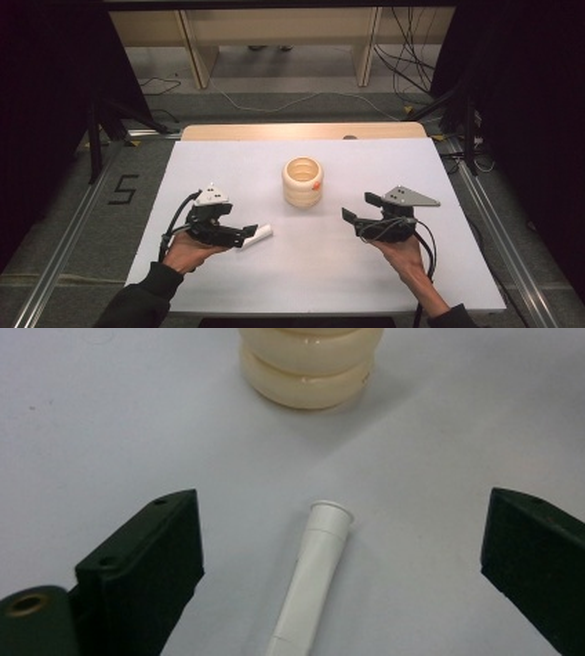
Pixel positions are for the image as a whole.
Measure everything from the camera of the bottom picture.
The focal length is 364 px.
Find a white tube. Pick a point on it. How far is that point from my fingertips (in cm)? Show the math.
Where the fingertips would meet: at (345, 506), depth ≈ 11.4 cm
White tube: at (311, 584), depth ≈ 19.0 cm
Forward = object depth - fingertip depth = 19.0 - 11.4 = 7.6 cm
Right of the fingertips ≈ -1.1 cm
Down from the fingertips ≈ 4.6 cm
Total distance = √(forward² + right² + down²) = √(7.6² + (-1.1)² + 4.6²) = 9.0 cm
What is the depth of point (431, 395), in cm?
30.1
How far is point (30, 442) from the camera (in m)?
0.24
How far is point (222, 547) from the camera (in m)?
0.22
